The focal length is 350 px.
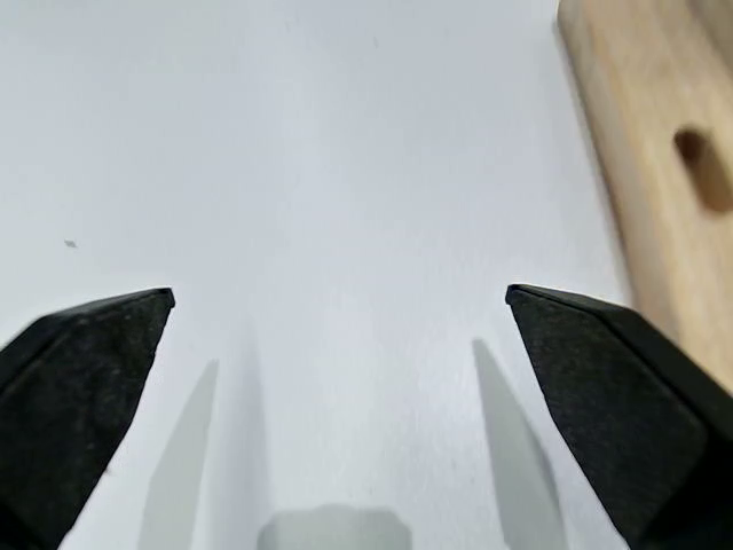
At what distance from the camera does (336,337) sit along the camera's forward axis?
0.434ft

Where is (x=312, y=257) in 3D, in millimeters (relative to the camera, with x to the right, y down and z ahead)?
(-23, -15, 149)

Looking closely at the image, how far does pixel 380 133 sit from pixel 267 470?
0.503 feet

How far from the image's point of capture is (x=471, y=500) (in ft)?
0.354

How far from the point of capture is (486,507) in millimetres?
107

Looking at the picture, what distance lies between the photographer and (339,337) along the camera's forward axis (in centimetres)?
13.2

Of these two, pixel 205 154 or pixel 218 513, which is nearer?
pixel 218 513

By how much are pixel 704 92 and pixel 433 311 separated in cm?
13.6

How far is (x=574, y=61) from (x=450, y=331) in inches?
5.80

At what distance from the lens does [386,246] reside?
0.479 ft

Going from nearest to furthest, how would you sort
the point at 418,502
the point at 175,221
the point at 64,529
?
the point at 64,529 < the point at 418,502 < the point at 175,221

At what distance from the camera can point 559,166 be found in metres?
0.148

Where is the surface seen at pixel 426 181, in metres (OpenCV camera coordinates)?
(0.028, -0.049, 0.156)

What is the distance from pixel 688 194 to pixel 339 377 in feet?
0.450

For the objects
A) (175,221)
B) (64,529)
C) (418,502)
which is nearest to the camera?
(64,529)

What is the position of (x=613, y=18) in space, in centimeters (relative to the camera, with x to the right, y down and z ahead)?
(11.3, -12.4, 15.6)

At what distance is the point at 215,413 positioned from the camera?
0.416ft

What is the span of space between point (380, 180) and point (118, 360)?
0.405ft

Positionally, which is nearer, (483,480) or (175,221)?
(483,480)

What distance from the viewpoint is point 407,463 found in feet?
0.375

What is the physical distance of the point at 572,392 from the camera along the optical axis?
7.2cm

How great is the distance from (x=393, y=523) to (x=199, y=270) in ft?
0.400

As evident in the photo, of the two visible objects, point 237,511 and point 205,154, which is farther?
point 205,154
